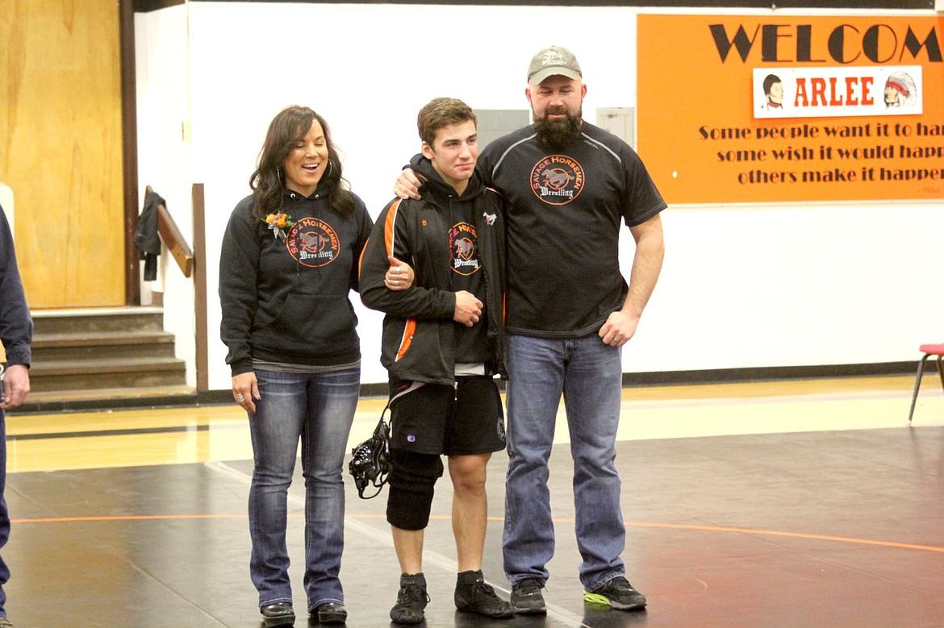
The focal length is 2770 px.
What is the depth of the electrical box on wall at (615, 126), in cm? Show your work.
Endpoints: (631, 107), (632, 147)
Real span: about 28.5 cm
Span in the image = sqrt((632 - 631)^2 + (147 - 107)^2) = 40 px
Depth = focal length * real span / span in the image = 2770 * 28.5 / 40 = 1973.6 cm
